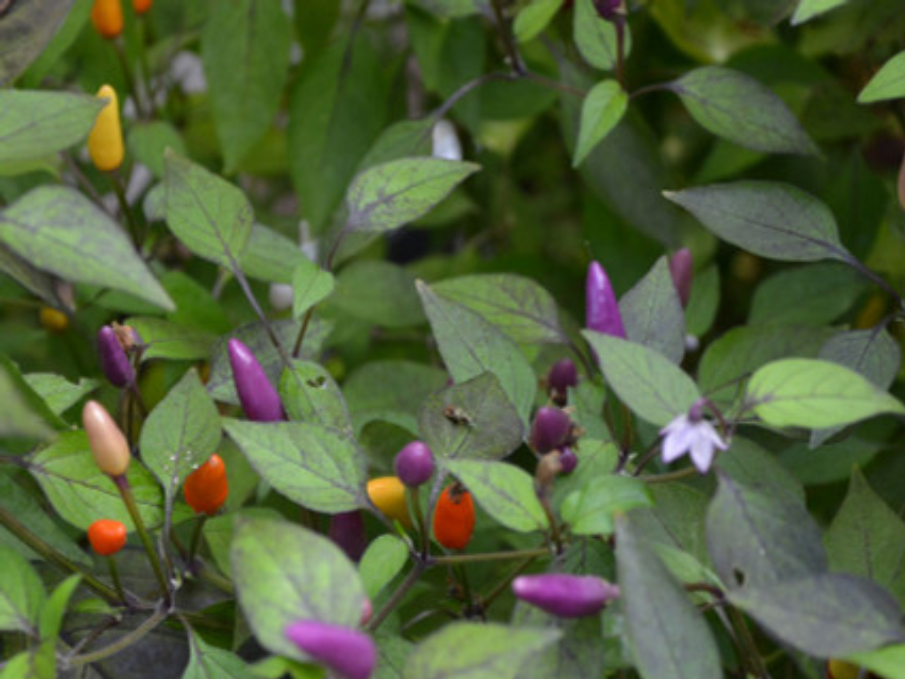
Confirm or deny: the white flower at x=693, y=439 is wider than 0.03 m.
no
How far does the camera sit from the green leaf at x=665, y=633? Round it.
about 0.41 m
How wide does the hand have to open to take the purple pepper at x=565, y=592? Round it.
about 0.01 m
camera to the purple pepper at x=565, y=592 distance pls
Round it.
about 0.41 m
